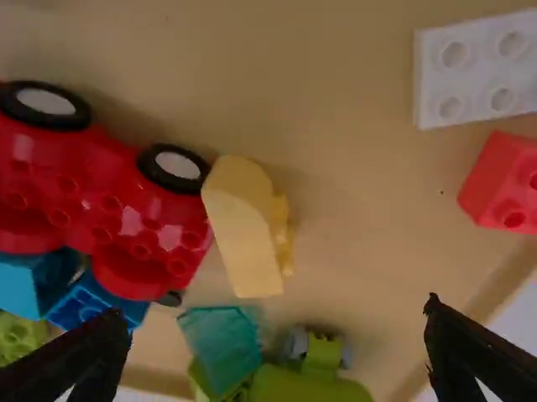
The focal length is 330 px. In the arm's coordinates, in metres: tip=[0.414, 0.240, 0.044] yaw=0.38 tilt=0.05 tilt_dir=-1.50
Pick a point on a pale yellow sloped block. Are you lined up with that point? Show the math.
Pale yellow sloped block: pixel (243, 230)
Spot straight below the gripper: (278, 259)
Error right in the image ≈ -0.012 m
Error up in the image ≈ 0.012 m
Image right, in the arm's axes = (cos(yaw), sin(yaw)) = (cos(0.38), sin(0.38)) = (0.929, 0.371)
Image up, in the arm's axes = (-sin(yaw), cos(yaw)) = (-0.371, 0.929)
Move = error right * image right + error up * image up = -0.012 * (0.929, 0.371) + 0.012 * (-0.371, 0.929) = (-0.016, 0.007) m
New position = tip + move = (0.414, 0.240) + (-0.016, 0.007) = (0.398, 0.247) m
Distance to move = sqrt((-0.016)^2 + 0.007^2) = 0.017 m
Lined up (within 0.02 m)? 0.017 < 0.02, so yes
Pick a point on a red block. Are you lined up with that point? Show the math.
Red block: pixel (504, 183)
Spot straight below the gripper: (278, 259)
Error right in the image ≈ 0.080 m
Error up in the image ≈ 0.026 m
Image right, in the arm's axes = (cos(yaw), sin(yaw)) = (cos(0.38), sin(0.38)) = (0.929, 0.371)
Image up, in the arm's axes = (-sin(yaw), cos(yaw)) = (-0.371, 0.929)
Move = error right * image right + error up * image up = 0.080 * (0.929, 0.371) + 0.026 * (-0.371, 0.929) = (0.065, 0.054) m
New position = tip + move = (0.414, 0.240) + (0.065, 0.054) = (0.479, 0.294) m
Distance to move = sqrt(0.065^2 + 0.054^2) = 0.085 m
Lined up (within 0.02 m)? 0.085 >= 0.02, so no
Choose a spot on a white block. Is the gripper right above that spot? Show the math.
White block: pixel (477, 67)
Spot straight below the gripper: (278, 259)
Error right in the image ≈ 0.066 m
Error up in the image ≈ 0.064 m
Image right, in the arm's axes = (cos(yaw), sin(yaw)) = (cos(0.38), sin(0.38)) = (0.929, 0.371)
Image up, in the arm's axes = (-sin(yaw), cos(yaw)) = (-0.371, 0.929)
Move = error right * image right + error up * image up = 0.066 * (0.929, 0.371) + 0.064 * (-0.371, 0.929) = (0.038, 0.084) m
New position = tip + move = (0.414, 0.240) + (0.038, 0.084) = (0.452, 0.324) m
Distance to move = sqrt(0.038^2 + 0.084^2) = 0.092 m
Lined up (within 0.02 m)? 0.092 >= 0.02, so no
